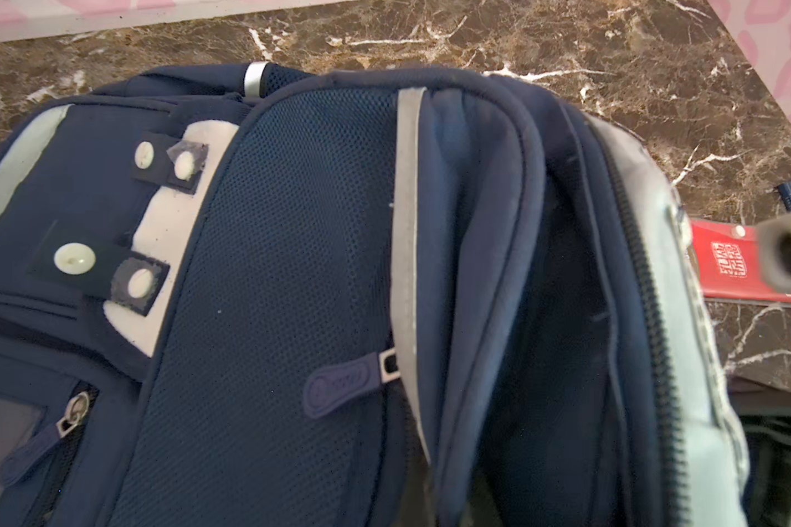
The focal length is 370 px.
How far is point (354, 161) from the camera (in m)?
0.13
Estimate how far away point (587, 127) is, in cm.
9.4
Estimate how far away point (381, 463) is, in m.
0.12
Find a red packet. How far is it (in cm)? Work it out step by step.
Location: (725, 257)
Edge pixels: (741, 301), (745, 226)
Apparent size = √((745 − 741)² + (301 − 226)²) = 75 px
Real size ≈ 7.9 cm
Depth = focal length × real size ÷ apparent size = 370 × 7.9 ÷ 75 = 39.0 cm
